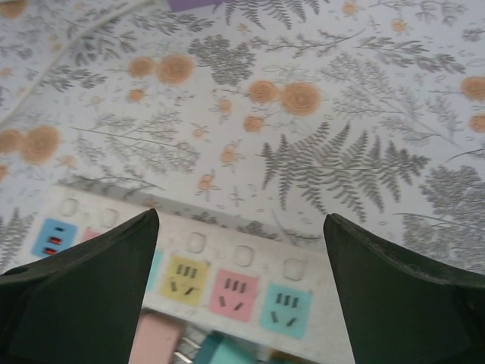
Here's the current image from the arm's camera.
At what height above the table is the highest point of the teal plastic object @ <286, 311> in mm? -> It reaches 31 mm.
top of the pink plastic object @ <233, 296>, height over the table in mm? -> Its top is 31 mm up.
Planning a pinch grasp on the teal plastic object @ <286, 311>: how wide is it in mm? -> 34 mm or so.
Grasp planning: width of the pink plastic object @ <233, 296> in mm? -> About 32 mm across.
